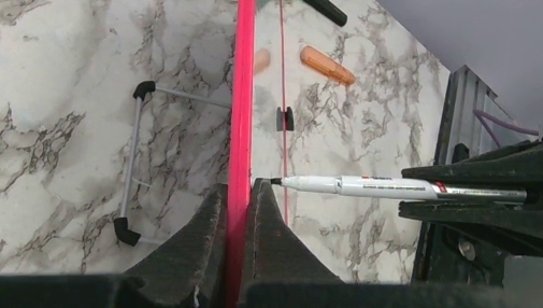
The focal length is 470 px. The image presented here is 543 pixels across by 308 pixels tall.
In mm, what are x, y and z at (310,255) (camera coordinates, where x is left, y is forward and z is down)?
(-7, 90, 19)

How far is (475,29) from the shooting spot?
0.81 meters

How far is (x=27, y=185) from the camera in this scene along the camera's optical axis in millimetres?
340

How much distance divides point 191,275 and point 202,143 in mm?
376

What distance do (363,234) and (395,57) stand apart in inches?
13.55

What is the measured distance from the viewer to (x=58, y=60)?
398 millimetres

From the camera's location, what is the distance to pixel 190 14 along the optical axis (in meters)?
0.52

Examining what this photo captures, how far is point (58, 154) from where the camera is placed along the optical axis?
362mm

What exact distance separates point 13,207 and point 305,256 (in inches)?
12.06

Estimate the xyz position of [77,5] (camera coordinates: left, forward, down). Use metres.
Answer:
(0.185, 0.434, -0.141)

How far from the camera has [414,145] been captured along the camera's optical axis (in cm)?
66.0

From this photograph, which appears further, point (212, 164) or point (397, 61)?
point (397, 61)

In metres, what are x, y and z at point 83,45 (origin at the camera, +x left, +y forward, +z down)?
(0.173, 0.419, -0.099)

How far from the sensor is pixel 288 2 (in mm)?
645

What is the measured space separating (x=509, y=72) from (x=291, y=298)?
0.93 m

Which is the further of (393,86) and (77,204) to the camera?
(393,86)

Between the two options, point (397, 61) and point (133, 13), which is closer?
point (133, 13)

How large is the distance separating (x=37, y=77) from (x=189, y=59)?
157 mm

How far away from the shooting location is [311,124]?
554 mm

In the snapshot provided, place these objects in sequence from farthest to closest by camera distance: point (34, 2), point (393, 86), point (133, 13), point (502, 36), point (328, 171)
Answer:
point (502, 36) → point (393, 86) → point (328, 171) → point (133, 13) → point (34, 2)

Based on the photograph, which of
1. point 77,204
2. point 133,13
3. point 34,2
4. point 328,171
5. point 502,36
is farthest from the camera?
point 502,36

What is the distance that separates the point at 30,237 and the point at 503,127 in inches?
31.35

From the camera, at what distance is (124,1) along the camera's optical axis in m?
0.47
